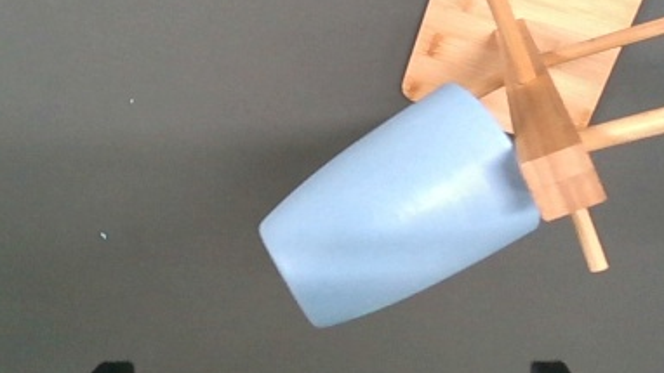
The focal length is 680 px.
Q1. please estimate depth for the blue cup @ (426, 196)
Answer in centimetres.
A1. 26.5

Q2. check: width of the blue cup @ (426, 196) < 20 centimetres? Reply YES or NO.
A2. YES

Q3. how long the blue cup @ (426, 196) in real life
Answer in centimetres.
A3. 10.5

